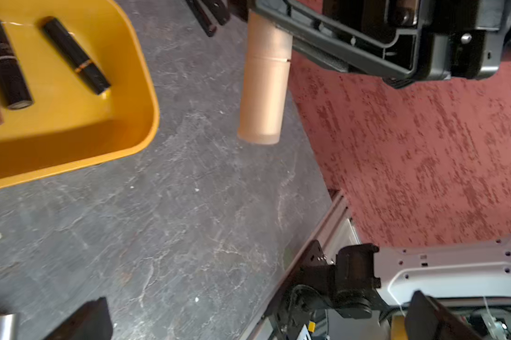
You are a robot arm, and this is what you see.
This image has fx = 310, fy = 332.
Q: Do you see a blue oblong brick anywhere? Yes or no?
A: no
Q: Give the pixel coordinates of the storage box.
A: [149, 121]
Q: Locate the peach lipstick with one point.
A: [261, 77]
